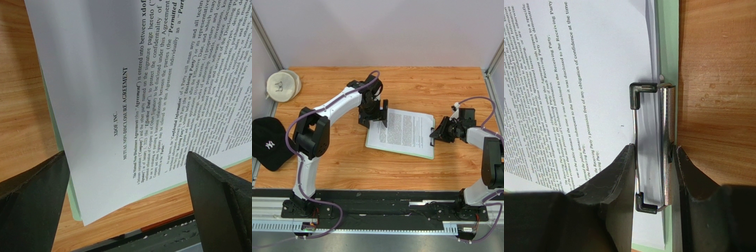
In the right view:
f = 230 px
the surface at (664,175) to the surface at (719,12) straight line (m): 0.100
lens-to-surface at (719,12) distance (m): 0.106
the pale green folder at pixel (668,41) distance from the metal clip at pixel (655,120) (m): 0.046
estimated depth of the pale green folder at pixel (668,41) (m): 0.126
